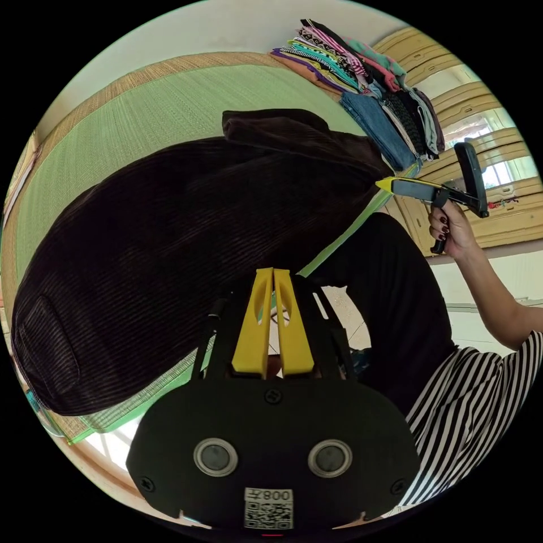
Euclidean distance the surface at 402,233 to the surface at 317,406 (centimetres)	51.2
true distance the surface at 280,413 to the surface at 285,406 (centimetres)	0.3
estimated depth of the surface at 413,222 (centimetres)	147.2
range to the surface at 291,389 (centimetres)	5.0
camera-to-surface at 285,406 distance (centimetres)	4.4
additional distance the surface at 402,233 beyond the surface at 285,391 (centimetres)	31.7
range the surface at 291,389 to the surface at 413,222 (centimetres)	236.6
